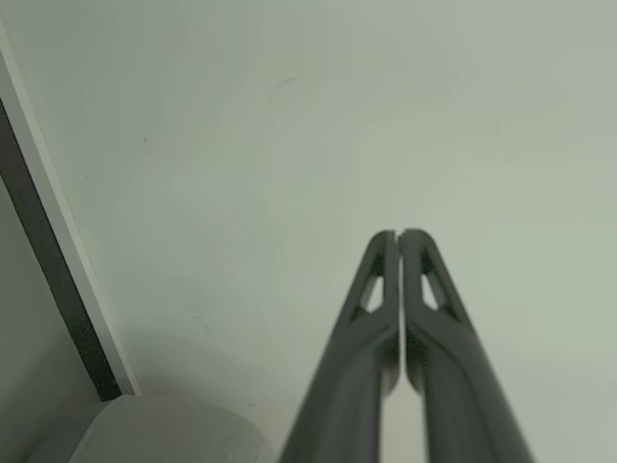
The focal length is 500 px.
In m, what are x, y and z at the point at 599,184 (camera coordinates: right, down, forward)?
(0.357, -0.058, 0.567)

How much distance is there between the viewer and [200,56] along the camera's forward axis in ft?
1.857

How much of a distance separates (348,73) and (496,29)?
16.6 centimetres

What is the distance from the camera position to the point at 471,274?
0.669 metres

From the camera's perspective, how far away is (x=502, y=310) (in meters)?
0.697

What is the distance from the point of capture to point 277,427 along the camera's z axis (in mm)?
913

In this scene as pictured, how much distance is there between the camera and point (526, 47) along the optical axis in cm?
49.7

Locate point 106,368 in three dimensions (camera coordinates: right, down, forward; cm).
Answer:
(-32.4, 22.3, 88.2)

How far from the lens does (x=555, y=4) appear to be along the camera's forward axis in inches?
18.49

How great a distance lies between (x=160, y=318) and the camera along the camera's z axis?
809 mm

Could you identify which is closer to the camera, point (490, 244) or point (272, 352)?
point (490, 244)

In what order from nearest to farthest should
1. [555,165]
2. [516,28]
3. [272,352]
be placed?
[516,28] < [555,165] < [272,352]

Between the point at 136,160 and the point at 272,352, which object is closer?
the point at 136,160

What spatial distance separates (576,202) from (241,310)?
495mm

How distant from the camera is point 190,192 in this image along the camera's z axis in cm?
67.0

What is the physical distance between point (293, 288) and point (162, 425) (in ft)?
0.829

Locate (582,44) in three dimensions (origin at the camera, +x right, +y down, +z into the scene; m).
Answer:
(0.292, -0.201, 0.485)

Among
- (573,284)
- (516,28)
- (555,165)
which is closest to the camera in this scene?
(516,28)

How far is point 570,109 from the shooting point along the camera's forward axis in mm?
525

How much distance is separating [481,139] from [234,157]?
0.301 metres

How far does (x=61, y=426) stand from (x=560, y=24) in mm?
836

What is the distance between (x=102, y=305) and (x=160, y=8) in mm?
458

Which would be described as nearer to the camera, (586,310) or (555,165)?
(555,165)
